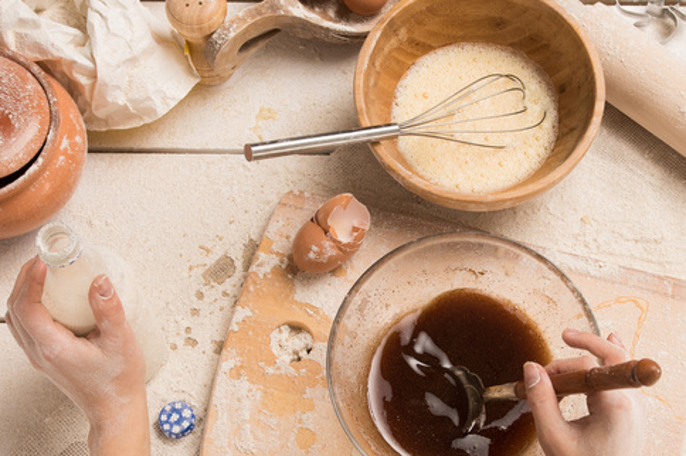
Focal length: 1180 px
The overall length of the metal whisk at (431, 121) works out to 251 millimeters.
